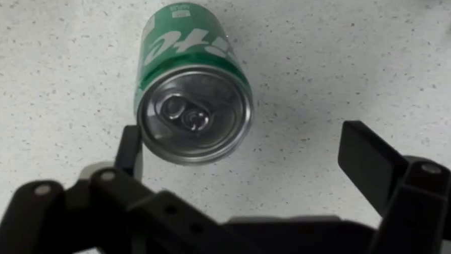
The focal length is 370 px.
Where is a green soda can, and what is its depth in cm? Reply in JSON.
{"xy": [194, 80], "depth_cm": 15.8}
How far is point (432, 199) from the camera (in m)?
0.09
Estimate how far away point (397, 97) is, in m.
0.29
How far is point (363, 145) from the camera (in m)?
0.14
